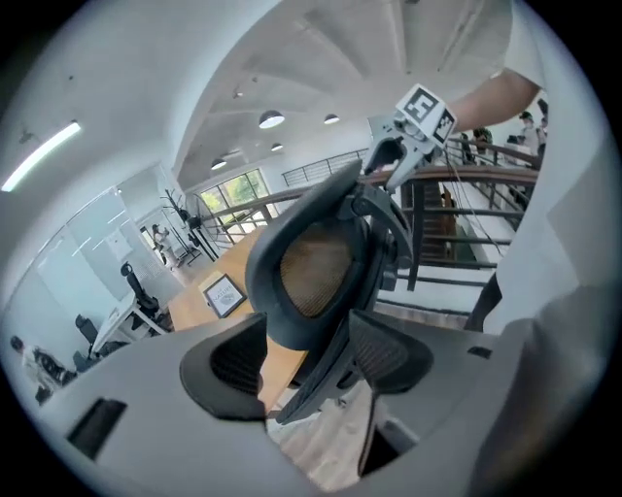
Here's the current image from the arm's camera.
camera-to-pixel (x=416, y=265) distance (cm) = 91
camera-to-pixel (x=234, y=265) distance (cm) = 90
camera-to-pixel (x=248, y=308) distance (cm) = 56
